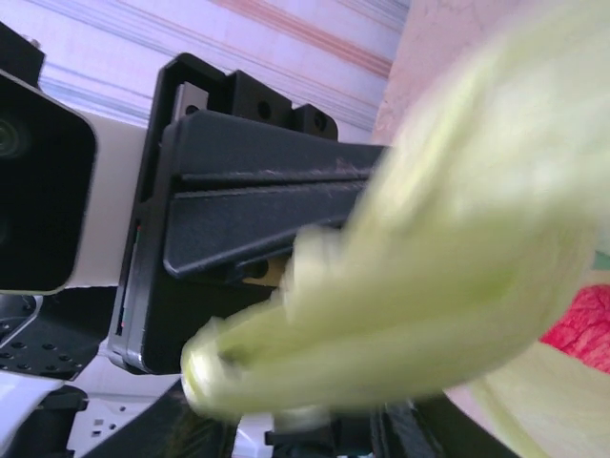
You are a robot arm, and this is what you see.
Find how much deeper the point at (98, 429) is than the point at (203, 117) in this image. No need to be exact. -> 26 cm
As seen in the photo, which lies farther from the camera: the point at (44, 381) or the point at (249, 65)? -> the point at (249, 65)
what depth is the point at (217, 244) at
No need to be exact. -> 9 cm
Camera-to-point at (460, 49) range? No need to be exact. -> 49 cm
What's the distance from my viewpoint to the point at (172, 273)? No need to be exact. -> 9 cm
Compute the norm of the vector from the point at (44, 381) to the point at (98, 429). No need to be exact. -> 17 cm
